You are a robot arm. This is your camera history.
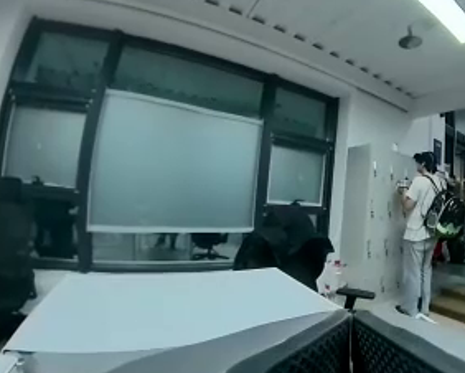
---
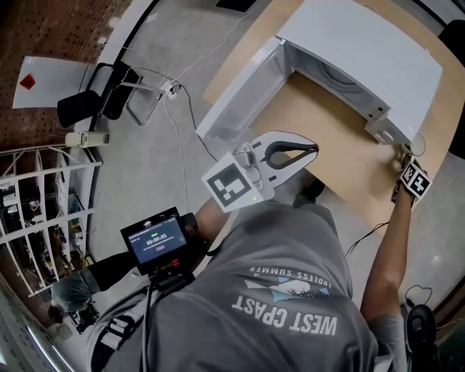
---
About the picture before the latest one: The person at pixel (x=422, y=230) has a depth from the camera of 1.86 m.
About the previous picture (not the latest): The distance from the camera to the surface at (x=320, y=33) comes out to 2.20 m.
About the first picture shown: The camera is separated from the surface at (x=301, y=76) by 2.67 m.
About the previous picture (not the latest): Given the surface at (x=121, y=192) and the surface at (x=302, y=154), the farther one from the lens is the surface at (x=302, y=154).
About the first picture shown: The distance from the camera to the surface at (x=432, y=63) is 1.94 m.
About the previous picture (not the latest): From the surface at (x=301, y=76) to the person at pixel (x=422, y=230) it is 2.16 m.
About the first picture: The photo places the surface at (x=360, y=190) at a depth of 2.47 m.
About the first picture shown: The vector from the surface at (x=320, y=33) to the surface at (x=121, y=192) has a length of 2.45 m.
